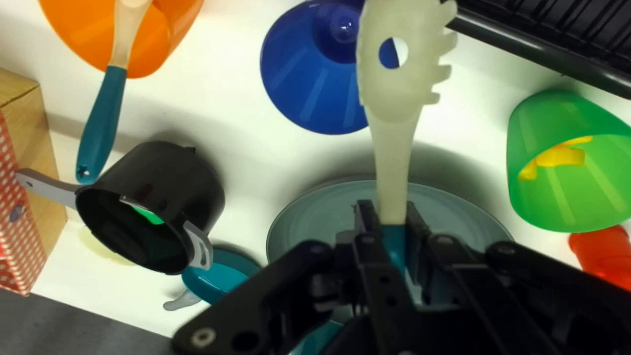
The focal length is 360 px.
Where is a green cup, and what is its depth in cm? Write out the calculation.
Pixel: (550, 119)
Edge pixels: (568, 90), (568, 232)
Apparent size = 232 - 90 = 142 px
Actual size ≈ 9.4 cm
Distance from the camera = focal length * actual size / apparent size = 360 * 9.4 / 142 = 23.8 cm
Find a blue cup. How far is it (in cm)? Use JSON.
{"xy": [310, 88], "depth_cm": 24.0}
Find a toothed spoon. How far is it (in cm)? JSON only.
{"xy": [395, 143], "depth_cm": 14.6}
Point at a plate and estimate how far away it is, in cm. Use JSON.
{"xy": [316, 214], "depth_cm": 37.8}
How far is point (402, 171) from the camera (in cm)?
15.0
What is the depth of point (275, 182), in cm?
36.8
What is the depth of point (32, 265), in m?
0.425
